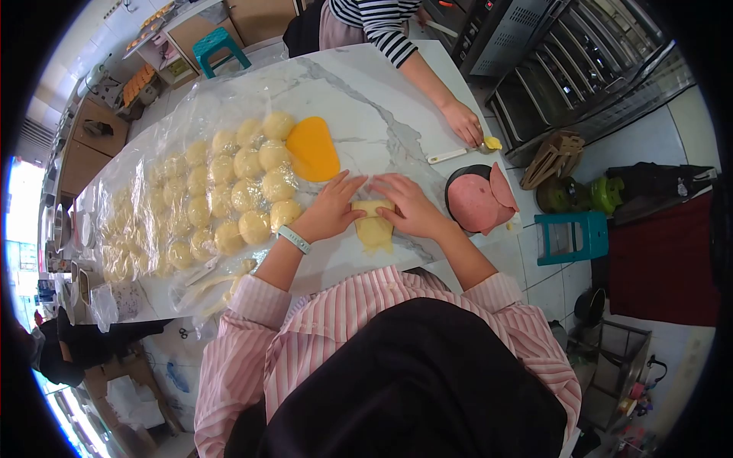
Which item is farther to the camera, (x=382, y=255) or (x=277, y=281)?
(x=382, y=255)

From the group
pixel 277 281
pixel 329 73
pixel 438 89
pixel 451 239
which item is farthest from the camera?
pixel 329 73

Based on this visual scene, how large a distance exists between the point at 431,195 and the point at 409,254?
0.419ft

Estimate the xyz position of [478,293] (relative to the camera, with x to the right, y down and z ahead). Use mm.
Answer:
(181, 97, 344)

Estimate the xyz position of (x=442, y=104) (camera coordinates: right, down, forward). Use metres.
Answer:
(0.166, -0.285, 0.444)

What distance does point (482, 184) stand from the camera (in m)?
0.388

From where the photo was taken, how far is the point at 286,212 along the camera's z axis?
40.9cm

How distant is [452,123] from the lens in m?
0.448

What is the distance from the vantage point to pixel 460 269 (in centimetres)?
37.5

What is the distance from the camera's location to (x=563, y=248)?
4.345ft

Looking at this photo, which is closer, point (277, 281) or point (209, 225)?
point (277, 281)

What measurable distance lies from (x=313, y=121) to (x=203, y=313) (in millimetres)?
491

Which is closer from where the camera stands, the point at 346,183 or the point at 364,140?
the point at 346,183

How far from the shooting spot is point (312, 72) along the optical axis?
1.576 feet

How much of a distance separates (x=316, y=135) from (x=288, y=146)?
0.063 m

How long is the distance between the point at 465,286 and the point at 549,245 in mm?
1435

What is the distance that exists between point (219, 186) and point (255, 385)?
37.6 cm

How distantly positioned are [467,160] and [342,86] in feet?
1.101

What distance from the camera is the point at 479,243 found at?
4.333 feet

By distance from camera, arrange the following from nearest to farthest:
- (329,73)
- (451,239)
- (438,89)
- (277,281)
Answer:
(277,281) < (451,239) < (438,89) < (329,73)

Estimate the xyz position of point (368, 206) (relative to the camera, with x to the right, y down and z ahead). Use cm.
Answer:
(0.3, -5.0, 43.7)

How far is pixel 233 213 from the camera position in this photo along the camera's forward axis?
0.402 m

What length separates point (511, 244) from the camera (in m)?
1.311
